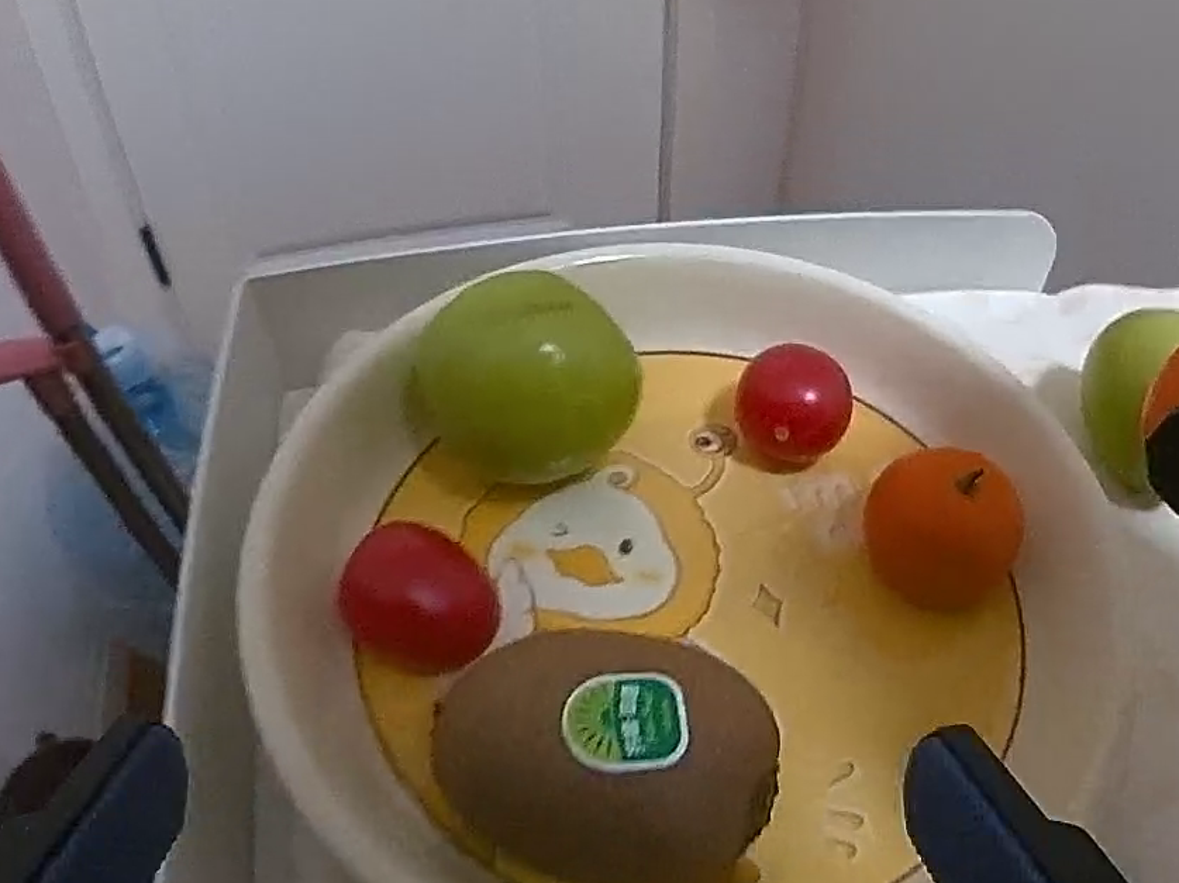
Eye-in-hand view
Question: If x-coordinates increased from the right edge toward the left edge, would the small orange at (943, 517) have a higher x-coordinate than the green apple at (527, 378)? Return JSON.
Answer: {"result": "no"}

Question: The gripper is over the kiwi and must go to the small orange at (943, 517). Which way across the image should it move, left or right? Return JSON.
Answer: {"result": "right"}

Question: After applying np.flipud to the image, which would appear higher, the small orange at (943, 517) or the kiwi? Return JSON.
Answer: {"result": "the kiwi"}

